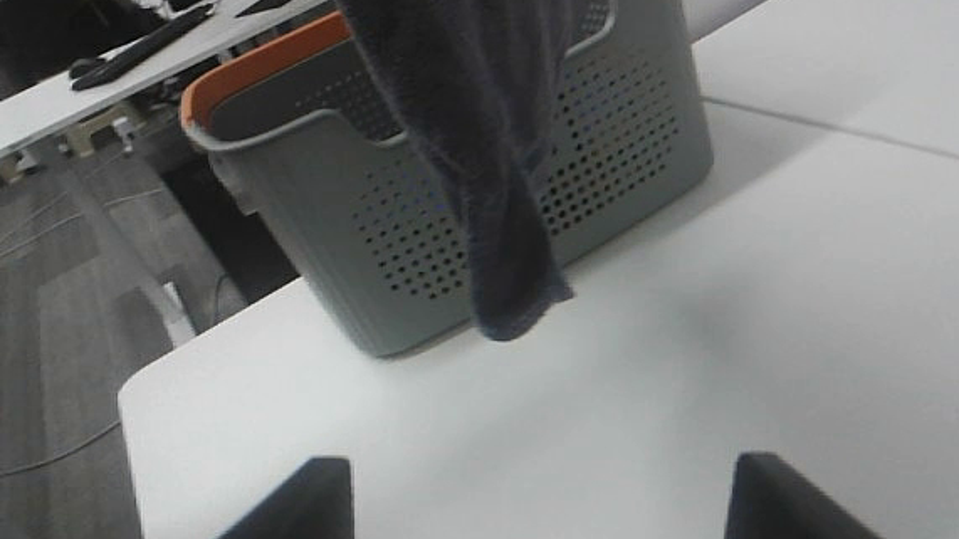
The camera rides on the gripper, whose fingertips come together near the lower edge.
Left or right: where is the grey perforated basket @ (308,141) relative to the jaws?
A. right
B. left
B

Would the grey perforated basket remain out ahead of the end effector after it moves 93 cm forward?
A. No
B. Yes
A

